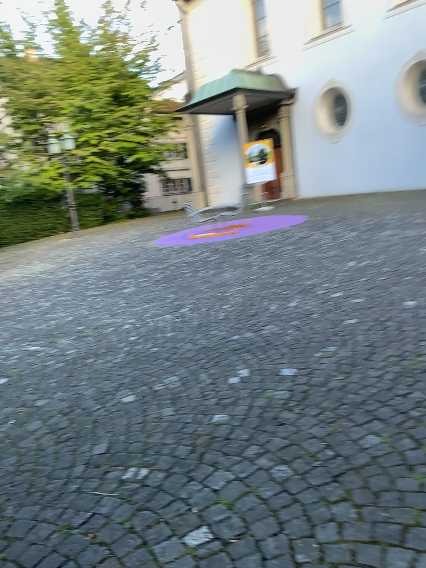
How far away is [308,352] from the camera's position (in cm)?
331

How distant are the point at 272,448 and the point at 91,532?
87cm

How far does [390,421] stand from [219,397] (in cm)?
102

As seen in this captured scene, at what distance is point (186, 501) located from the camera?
1.97 meters

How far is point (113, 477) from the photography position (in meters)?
2.24

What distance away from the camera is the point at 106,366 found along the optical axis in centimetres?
374

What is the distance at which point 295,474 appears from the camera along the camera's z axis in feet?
6.55

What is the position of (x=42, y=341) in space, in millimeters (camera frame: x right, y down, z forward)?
(-1700, 640, 4719)

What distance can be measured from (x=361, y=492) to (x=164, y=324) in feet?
9.69

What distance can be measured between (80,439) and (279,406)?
1.14 metres

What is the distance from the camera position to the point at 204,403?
283cm

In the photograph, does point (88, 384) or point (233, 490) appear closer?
point (233, 490)

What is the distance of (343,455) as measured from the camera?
207 cm

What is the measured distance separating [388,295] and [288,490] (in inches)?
108

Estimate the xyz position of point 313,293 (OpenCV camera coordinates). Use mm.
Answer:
(1014, 152, 4742)

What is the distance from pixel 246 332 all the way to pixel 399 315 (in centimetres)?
122

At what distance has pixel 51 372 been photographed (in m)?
3.83

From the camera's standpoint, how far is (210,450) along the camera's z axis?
2322 millimetres

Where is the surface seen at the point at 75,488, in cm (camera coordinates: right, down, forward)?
(-64, 99, 222)
